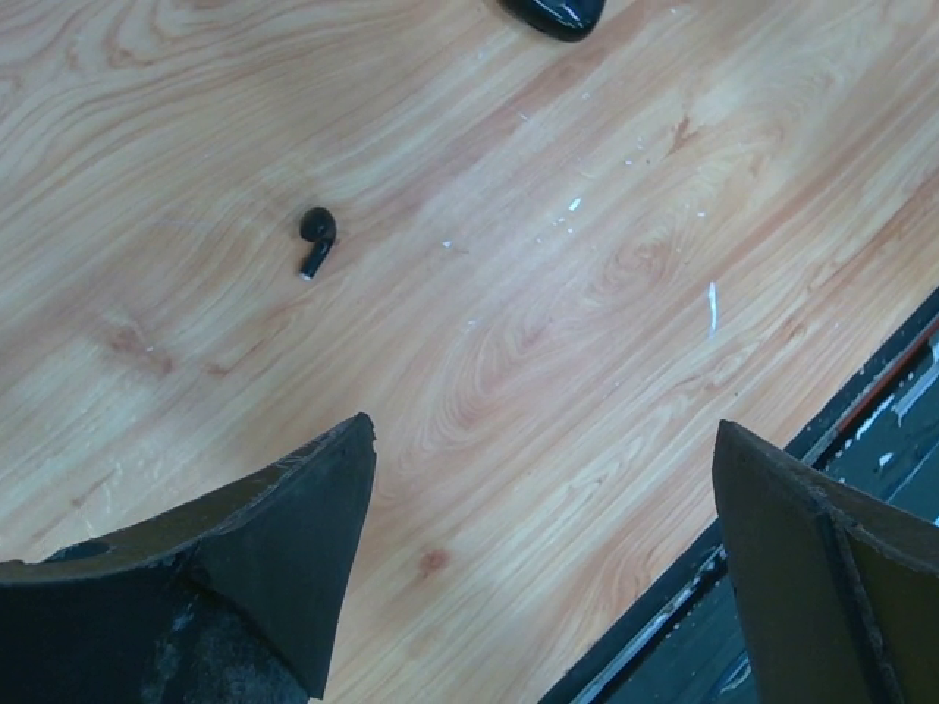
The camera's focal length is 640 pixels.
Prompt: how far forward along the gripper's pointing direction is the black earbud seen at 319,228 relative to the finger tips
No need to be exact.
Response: Counting only the direction the gripper points, the black earbud seen at 319,228 is ahead of the jaw tips by 13 centimetres.

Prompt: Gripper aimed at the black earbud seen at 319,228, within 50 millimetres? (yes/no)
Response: No

